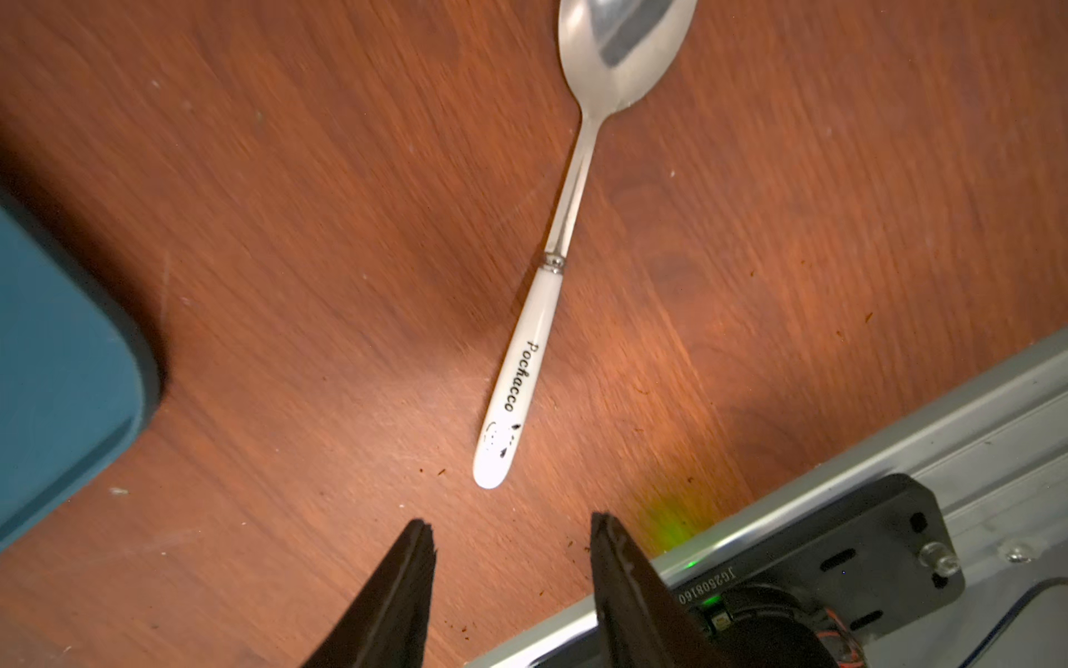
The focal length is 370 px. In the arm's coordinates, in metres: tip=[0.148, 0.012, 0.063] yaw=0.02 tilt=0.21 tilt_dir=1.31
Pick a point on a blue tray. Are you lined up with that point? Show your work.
Blue tray: at (79, 379)
Going straight down, the gripper lands at: (512, 444)
Gap right in the image: about -0.160 m
Gap up in the image: about 0.019 m
Image right, in the arm's axes = (cos(yaw), sin(yaw)) = (cos(0.02), sin(0.02)) = (1.000, 0.020)
Image up, in the arm's axes = (-sin(yaw), cos(yaw)) = (-0.020, 1.000)
Move = gap right * image right + gap up * image up = -0.160 * (1.000, 0.020) + 0.019 * (-0.020, 1.000) = (-0.160, 0.016) m
New position = tip + move = (0.148, 0.012) + (-0.160, 0.016) = (-0.012, 0.028) m
Distance to move = sqrt((-0.160)^2 + 0.016^2) = 0.161 m
Lined up (within 0.02 m)? 0.161 >= 0.02, so no
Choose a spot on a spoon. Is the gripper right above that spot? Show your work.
Spoon: at (621, 38)
Going straight down, the gripper lands at: (512, 444)
Gap right in the image: about 0.033 m
Gap up in the image: about 0.124 m
Image right, in the arm's axes = (cos(yaw), sin(yaw)) = (cos(0.02), sin(0.02)) = (1.000, 0.020)
Image up, in the arm's axes = (-sin(yaw), cos(yaw)) = (-0.020, 1.000)
Move = gap right * image right + gap up * image up = 0.033 * (1.000, 0.020) + 0.124 * (-0.020, 1.000) = (0.031, 0.125) m
New position = tip + move = (0.148, 0.012) + (0.031, 0.125) = (0.179, 0.137) m
Distance to move = sqrt(0.031^2 + 0.125^2) = 0.129 m
Lined up (within 0.02 m)? 0.129 >= 0.02, so no
